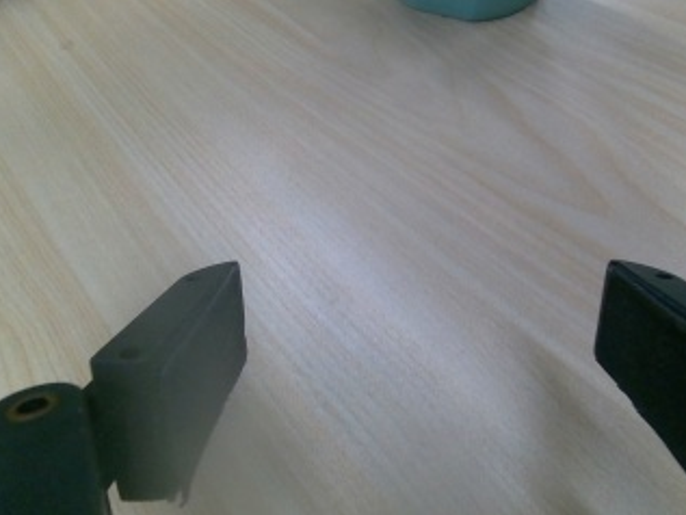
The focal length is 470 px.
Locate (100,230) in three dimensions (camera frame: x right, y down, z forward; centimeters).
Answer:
(-7.6, -0.9, 15.5)

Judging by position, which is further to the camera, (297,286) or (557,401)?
(297,286)

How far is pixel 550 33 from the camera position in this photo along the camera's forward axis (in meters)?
0.19

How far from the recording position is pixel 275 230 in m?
0.15

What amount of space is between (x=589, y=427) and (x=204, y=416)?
88 mm

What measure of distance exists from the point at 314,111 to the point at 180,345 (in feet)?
0.41

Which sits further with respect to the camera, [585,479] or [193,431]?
[585,479]

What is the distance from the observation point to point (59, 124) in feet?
0.60

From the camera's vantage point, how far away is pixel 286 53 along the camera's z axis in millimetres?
195

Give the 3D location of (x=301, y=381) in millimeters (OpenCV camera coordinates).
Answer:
(-10, 32, 123)

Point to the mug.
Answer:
(468, 5)

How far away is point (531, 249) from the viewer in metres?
0.14

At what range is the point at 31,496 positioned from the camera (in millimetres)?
50

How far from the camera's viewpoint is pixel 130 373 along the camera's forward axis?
0.211ft

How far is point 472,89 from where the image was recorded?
0.569ft

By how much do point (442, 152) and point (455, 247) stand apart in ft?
0.13

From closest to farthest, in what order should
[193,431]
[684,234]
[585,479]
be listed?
[193,431] → [585,479] → [684,234]

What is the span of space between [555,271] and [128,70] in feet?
0.59
